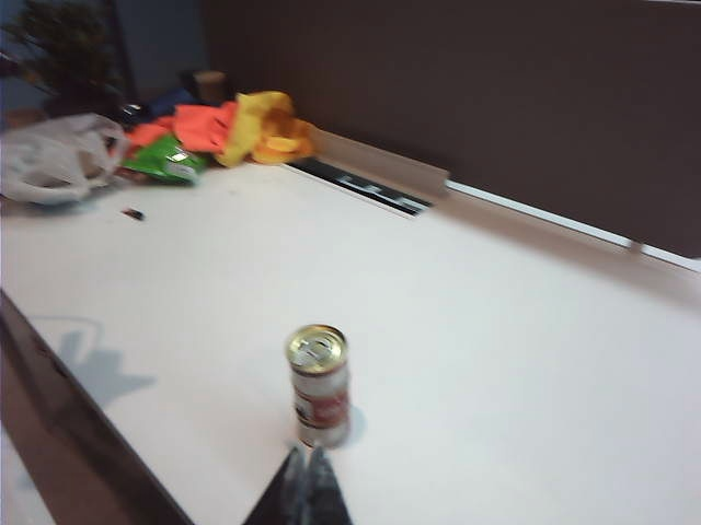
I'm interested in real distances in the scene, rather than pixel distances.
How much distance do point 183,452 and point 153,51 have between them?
11.082 feet

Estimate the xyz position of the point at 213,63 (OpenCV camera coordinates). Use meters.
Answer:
(-0.371, -0.509, 1.290)

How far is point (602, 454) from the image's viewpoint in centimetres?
47.2

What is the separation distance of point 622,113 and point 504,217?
0.25 m

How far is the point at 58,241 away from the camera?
2.615 feet

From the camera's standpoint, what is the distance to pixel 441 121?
896 mm

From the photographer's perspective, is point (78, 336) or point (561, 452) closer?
point (561, 452)

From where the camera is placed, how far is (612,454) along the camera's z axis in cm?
47.1

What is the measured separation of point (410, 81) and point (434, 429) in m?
0.64

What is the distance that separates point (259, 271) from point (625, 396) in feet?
1.60

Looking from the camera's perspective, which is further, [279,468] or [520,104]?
[520,104]

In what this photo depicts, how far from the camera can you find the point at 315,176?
101.9 centimetres

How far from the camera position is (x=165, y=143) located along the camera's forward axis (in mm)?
980

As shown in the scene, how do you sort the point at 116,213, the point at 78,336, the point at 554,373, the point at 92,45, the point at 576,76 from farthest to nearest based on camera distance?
1. the point at 92,45
2. the point at 116,213
3. the point at 576,76
4. the point at 78,336
5. the point at 554,373

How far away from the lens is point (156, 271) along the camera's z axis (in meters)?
0.73

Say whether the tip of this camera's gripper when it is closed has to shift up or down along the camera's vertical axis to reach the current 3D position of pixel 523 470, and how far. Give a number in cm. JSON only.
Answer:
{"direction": "down", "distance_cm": 15.5}

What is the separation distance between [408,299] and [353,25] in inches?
22.41

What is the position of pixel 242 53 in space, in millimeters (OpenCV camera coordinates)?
(-273, -497, 1195)

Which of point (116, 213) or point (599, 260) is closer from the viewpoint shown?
point (599, 260)

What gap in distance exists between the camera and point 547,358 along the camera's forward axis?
580 millimetres

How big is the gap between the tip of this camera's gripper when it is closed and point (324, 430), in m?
0.38

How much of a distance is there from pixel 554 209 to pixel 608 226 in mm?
86

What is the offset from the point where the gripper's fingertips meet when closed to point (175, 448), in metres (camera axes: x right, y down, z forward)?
(-0.163, 0.142, 0.380)

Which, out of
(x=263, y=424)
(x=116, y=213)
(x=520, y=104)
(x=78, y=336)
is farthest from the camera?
(x=116, y=213)

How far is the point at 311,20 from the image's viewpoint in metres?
1.01

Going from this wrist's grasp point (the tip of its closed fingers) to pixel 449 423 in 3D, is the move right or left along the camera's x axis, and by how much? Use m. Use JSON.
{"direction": "right", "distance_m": 0.102}

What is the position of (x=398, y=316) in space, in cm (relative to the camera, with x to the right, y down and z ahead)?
(5.3, 7.2, 64.1)
